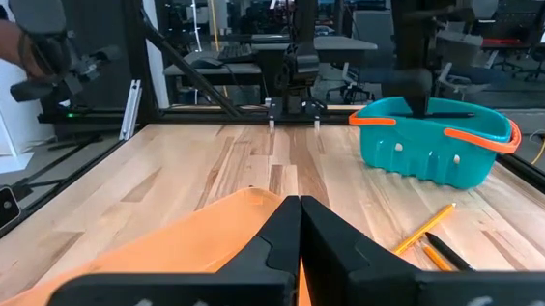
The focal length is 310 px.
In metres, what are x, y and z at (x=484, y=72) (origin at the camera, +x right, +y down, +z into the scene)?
(2.156, -0.815, 3.175)

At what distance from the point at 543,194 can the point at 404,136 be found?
0.211 m

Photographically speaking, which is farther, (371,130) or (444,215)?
(371,130)

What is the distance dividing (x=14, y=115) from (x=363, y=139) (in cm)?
279.2

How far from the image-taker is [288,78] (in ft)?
2.297

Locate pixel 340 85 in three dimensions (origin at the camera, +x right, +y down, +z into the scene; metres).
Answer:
(0.725, -0.719, 3.345)

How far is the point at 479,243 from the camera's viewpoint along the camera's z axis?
0.358m

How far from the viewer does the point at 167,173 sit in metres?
0.519

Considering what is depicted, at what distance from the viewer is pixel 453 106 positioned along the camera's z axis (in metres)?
0.563

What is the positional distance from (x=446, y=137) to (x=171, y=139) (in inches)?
20.13

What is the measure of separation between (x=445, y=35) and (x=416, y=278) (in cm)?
52.1

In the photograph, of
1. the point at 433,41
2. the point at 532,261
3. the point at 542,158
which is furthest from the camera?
the point at 542,158

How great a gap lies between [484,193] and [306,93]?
41.5cm

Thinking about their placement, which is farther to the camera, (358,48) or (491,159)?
(358,48)

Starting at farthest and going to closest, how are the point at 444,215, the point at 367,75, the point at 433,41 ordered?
the point at 367,75
the point at 433,41
the point at 444,215

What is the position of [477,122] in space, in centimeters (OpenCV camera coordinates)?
(34.9, -5.3, 53.2)

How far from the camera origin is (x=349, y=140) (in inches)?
25.84

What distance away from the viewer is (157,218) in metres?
0.402

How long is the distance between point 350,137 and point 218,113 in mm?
322

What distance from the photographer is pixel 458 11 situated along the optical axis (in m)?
0.408

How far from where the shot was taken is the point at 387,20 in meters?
3.071

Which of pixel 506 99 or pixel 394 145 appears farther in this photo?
pixel 506 99

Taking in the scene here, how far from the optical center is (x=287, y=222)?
8.1 cm
